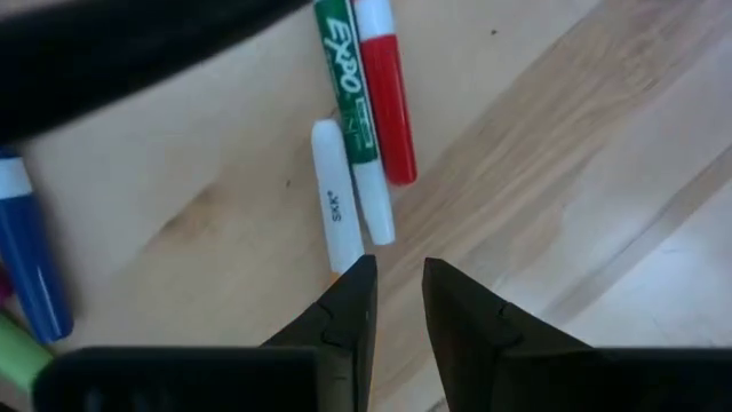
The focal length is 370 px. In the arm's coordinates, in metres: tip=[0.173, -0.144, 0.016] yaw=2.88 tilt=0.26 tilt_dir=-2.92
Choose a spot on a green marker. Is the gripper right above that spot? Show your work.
Green marker: pixel (374, 192)
Where the gripper would land: (383, 249)
Offset right in the picture ≈ -0.003 m
Offset up in the picture ≈ 0.021 m
Picture right, in the arm's axes = (cos(yaw), sin(yaw)) = (cos(2.88), sin(2.88)) = (-0.966, 0.259)
Picture up, in the arm's axes = (-sin(yaw), cos(yaw)) = (-0.259, -0.966)
Move = offset right · picture right + offset up · picture up = -0.003 · (-0.966, 0.259) + 0.021 · (-0.259, -0.966) = (-0.003, -0.021) m
New position = tip + move = (0.173, -0.144) + (-0.003, -0.021) = (0.170, -0.165) m
Distance to move = √((-0.003)² + (-0.021)²) = 0.021 m
Lined up (within 0.02 m)? 0.021 ≥ 0.02, so no
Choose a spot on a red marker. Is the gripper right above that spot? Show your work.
Red marker: pixel (374, 18)
Where the gripper would land: (383, 249)
Offset right in the picture ≈ -0.004 m
Offset up in the picture ≈ 0.073 m
Picture right, in the arm's axes = (cos(yaw), sin(yaw)) = (cos(2.88), sin(2.88)) = (-0.966, 0.259)
Picture up, in the arm's axes = (-sin(yaw), cos(yaw)) = (-0.259, -0.966)
Move = offset right · picture right + offset up · picture up = -0.004 · (-0.966, 0.259) + 0.073 · (-0.259, -0.966) = (-0.015, -0.072) m
New position = tip + move = (0.173, -0.144) + (-0.015, -0.072) = (0.158, -0.216) m
Distance to move = √((-0.015)² + (-0.072)²) = 0.074 m
Lined up (within 0.02 m)? 0.074 ≥ 0.02, so no
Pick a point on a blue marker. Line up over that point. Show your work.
Blue marker: pixel (24, 244)
Where the gripper would land: (383, 249)
Offset right in the picture ≈ -0.108 m
Offset up in the picture ≈ 0.009 m
Picture right, in the arm's axes = (cos(yaw), sin(yaw)) = (cos(2.88), sin(2.88)) = (-0.966, 0.259)
Picture up, in the arm's axes = (-sin(yaw), cos(yaw)) = (-0.259, -0.966)
Move = offset right · picture right + offset up · picture up = -0.108 · (-0.966, 0.259) + 0.009 · (-0.259, -0.966) = (0.102, -0.037) m
New position = tip + move = (0.173, -0.144) + (0.102, -0.037) = (0.275, -0.181) m
Distance to move = √(0.102² + (-0.037)²) = 0.109 m
Already lined up (within 0.02 m)? 0.109 ≥ 0.02, so no
